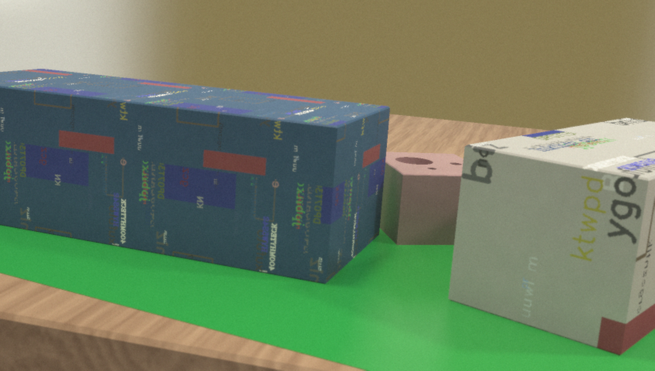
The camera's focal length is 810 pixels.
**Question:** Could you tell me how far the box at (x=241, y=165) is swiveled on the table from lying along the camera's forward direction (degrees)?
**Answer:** about 72 degrees

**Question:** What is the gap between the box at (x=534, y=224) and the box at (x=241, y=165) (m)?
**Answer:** about 0.055 metres

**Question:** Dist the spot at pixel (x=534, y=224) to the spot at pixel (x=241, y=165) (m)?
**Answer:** about 0.135 metres

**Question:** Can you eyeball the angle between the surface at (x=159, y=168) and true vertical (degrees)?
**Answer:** about 0 degrees

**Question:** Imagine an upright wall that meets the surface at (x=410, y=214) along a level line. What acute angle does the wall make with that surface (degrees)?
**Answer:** about 0 degrees

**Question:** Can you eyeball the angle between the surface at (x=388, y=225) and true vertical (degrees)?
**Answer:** about 0 degrees

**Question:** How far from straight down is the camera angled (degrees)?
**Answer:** about 77 degrees

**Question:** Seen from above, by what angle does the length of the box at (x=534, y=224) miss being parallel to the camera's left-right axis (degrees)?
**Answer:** about 50 degrees

